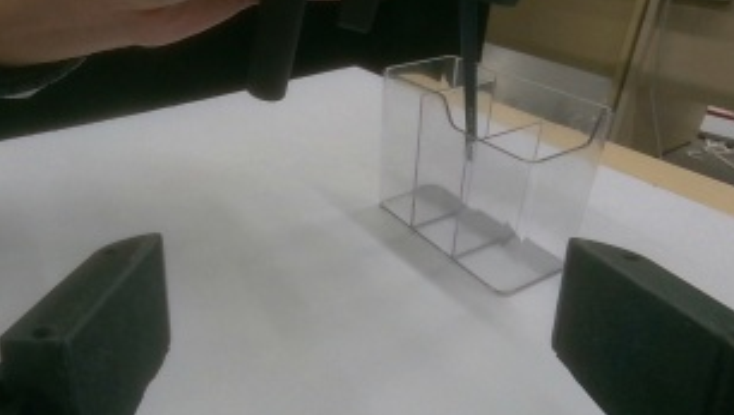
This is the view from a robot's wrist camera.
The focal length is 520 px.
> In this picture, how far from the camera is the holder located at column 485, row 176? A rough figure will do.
29 cm from the camera.
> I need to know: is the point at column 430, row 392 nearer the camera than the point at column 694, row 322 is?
No.
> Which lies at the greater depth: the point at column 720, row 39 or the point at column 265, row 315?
The point at column 720, row 39 is the more distant one.
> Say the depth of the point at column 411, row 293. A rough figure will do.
The point at column 411, row 293 sits about 31 cm away.
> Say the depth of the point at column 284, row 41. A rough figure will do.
It's about 28 cm away.
